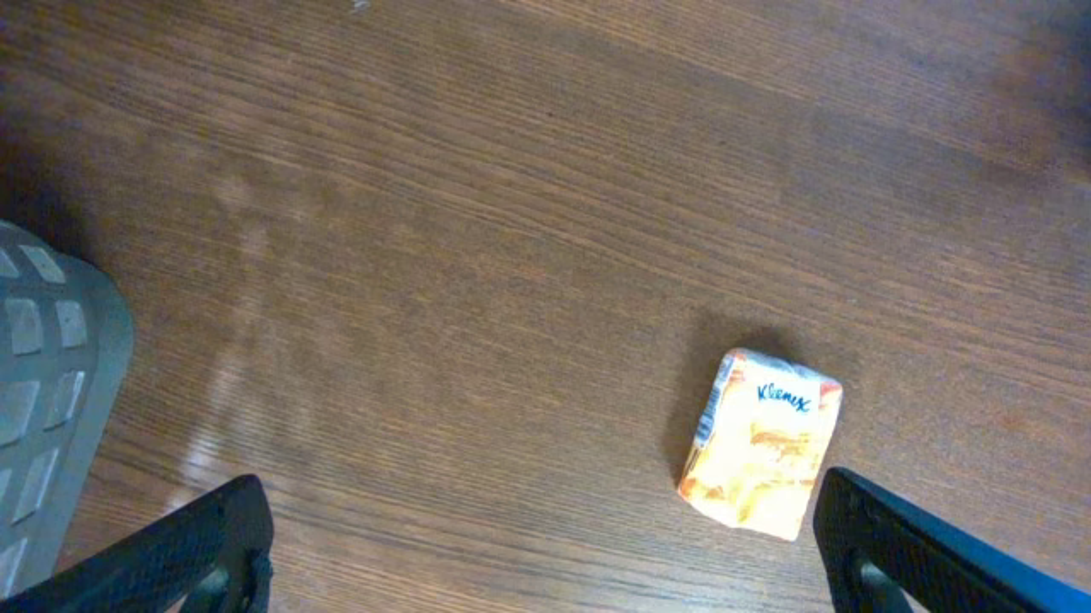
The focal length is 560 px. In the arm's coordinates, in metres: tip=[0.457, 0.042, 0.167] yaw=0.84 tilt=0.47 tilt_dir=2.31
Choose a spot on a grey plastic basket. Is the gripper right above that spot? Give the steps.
Grey plastic basket: at (65, 324)
Going straight down, the gripper lands at: (527, 383)
Error right in the picture: about -0.172 m
Error up in the picture: about 0.029 m
Picture right, in the arm's axes = (cos(yaw), sin(yaw)) = (cos(0.84), sin(0.84)) = (0.667, 0.745)
Picture up, in the arm's axes = (-sin(yaw), cos(yaw)) = (-0.745, 0.667)
Move = error right * picture right + error up * picture up = -0.172 * (0.667, 0.745) + 0.029 * (-0.745, 0.667) = (-0.136, -0.109) m
Goal = tip + move = (0.457, 0.042) + (-0.136, -0.109) = (0.321, -0.067) m
Distance to move = sqrt((-0.136)^2 + (-0.109)^2) = 0.174 m
Lined up (within 0.02 m)? 0.174 >= 0.02, so no
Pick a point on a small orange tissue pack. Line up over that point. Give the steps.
Small orange tissue pack: at (774, 401)
Going straight down, the gripper lands at: (527, 383)
Error right in the picture: about 0.110 m
Error up in the picture: about -0.005 m
Picture right, in the arm's axes = (cos(yaw), sin(yaw)) = (cos(0.84), sin(0.84)) = (0.667, 0.745)
Picture up, in the arm's axes = (-sin(yaw), cos(yaw)) = (-0.745, 0.667)
Move = error right * picture right + error up * picture up = 0.110 * (0.667, 0.745) + (-0.005) * (-0.745, 0.667) = (0.077, 0.079) m
Goal = tip + move = (0.457, 0.042) + (0.077, 0.079) = (0.534, 0.121) m
Distance to move = sqrt(0.077^2 + 0.079^2) = 0.110 m
Lined up before the move (within 0.02 m)? 0.110 >= 0.02, so no
